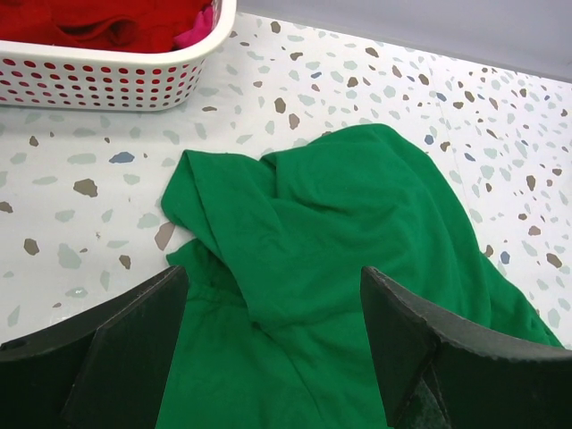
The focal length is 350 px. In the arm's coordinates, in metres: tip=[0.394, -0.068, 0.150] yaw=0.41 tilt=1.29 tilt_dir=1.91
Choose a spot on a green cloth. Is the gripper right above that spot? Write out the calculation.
Green cloth: at (289, 223)
Where the gripper would land: (234, 322)
Error right in the picture ≈ 0.041 m
Error up in the picture ≈ 0.084 m
Picture right, in the arm's axes = (cos(yaw), sin(yaw)) = (cos(0.41), sin(0.41)) = (0.917, 0.399)
Picture up, in the arm's axes = (-sin(yaw), cos(yaw)) = (-0.399, 0.917)
Move = error right × picture right + error up × picture up = 0.041 × (0.917, 0.399) + 0.084 × (-0.399, 0.917) = (0.004, 0.093) m
Target = tip + move = (0.394, -0.068) + (0.004, 0.093) = (0.398, 0.025) m
Distance to move = √(0.004² + 0.093²) = 0.093 m
Lined up (within 0.02 m)? 0.093 ≥ 0.02, so no
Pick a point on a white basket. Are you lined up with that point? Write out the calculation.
White basket: at (40, 75)
Where the gripper would land: (234, 322)
Error right in the picture ≈ -0.155 m
Error up in the picture ≈ 0.155 m
Picture right, in the arm's axes = (cos(yaw), sin(yaw)) = (cos(0.41), sin(0.41)) = (0.917, 0.399)
Picture up, in the arm's axes = (-sin(yaw), cos(yaw)) = (-0.399, 0.917)
Move = error right × picture right + error up × picture up = -0.155 × (0.917, 0.399) + 0.155 × (-0.399, 0.917) = (-0.204, 0.080) m
Target = tip + move = (0.394, -0.068) + (-0.204, 0.080) = (0.190, 0.012) m
Distance to move = √((-0.204)² + 0.080²) = 0.219 m
Lined up (within 0.02 m)? 0.219 ≥ 0.02, so no
